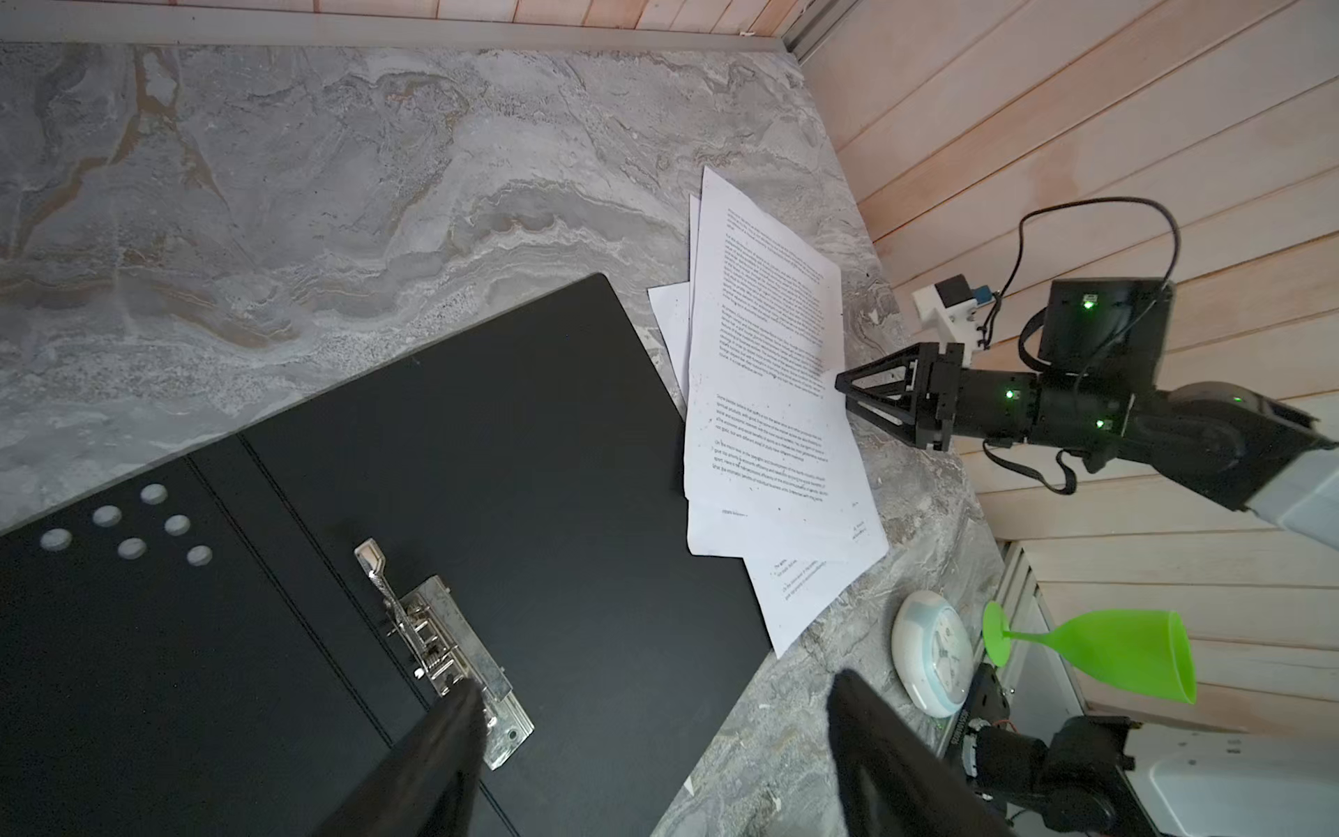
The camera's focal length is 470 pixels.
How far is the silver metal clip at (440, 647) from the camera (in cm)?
24.6
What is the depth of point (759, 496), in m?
0.404
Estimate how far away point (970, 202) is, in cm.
58.0
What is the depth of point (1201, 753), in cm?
37.5
